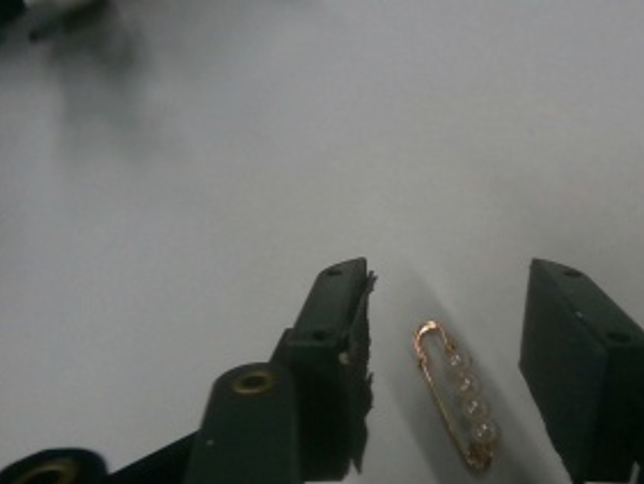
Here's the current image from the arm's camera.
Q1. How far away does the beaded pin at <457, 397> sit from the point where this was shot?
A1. 12.2 centimetres

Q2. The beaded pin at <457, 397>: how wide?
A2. 1.2 centimetres

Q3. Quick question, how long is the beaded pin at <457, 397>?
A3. 4.0 centimetres

